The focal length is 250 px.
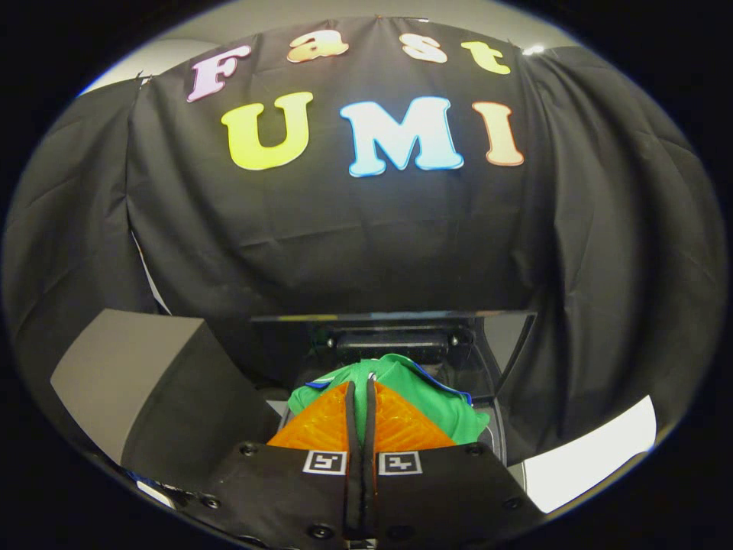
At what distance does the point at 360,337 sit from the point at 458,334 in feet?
0.38

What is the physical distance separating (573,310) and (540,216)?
1.335 feet

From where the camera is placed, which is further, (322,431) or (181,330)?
(181,330)

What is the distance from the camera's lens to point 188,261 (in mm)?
750

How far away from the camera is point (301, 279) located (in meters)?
0.84

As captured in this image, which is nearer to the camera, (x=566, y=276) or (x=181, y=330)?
(x=181, y=330)

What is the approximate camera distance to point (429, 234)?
30.46 inches

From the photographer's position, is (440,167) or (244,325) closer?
(440,167)

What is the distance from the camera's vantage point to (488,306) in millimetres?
938

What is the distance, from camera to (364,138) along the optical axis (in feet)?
2.11

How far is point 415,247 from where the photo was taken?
2.598 feet

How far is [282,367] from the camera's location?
31.9 centimetres

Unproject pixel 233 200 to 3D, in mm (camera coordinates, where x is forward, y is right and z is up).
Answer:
(704, -447, 289)

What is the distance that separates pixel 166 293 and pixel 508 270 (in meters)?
1.39

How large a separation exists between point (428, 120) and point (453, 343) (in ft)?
2.41

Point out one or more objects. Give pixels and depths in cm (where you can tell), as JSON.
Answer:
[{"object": "green garment", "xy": [434, 397]}, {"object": "washing machine", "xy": [495, 432], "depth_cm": 28.0}, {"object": "grey box-shaped block", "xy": [140, 373]}]

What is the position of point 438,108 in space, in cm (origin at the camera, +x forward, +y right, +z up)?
(58.1, 22.8, 61.1)

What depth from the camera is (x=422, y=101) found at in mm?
572
